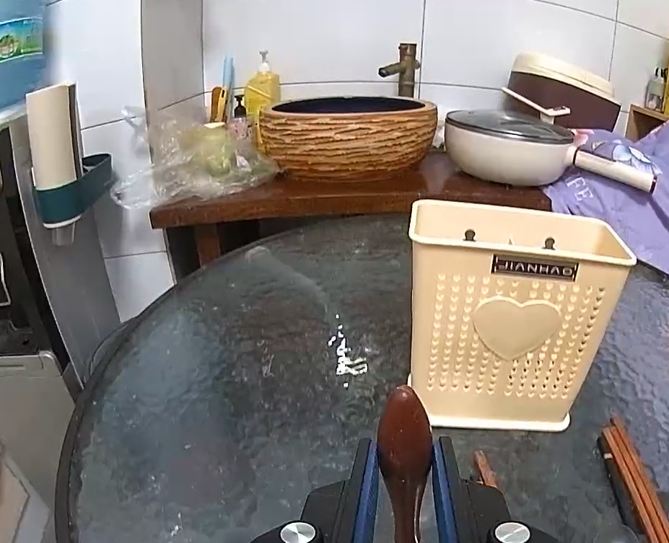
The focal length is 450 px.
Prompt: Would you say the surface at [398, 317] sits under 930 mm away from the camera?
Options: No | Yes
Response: Yes

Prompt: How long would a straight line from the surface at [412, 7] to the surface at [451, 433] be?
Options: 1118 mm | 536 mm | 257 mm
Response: 1118 mm

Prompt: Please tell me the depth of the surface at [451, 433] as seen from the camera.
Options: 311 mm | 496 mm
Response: 311 mm

